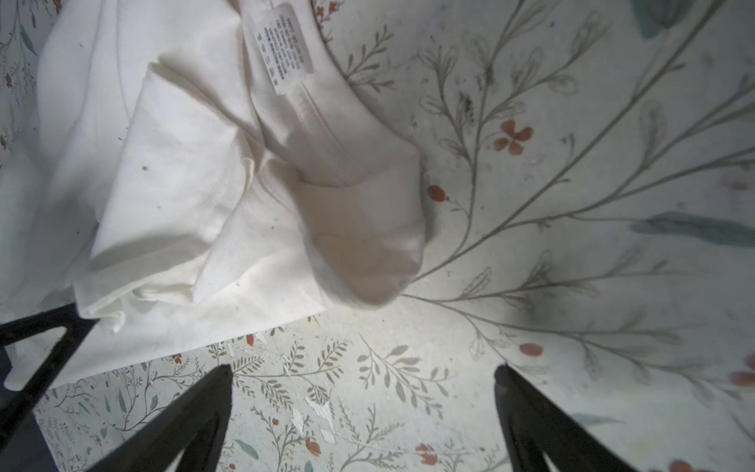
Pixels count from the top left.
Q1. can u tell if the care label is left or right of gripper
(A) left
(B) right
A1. A

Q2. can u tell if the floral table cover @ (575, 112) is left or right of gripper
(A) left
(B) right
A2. B

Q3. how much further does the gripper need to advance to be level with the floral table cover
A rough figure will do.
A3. 0.03 m

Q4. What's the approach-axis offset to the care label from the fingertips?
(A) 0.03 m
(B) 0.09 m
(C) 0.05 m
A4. B

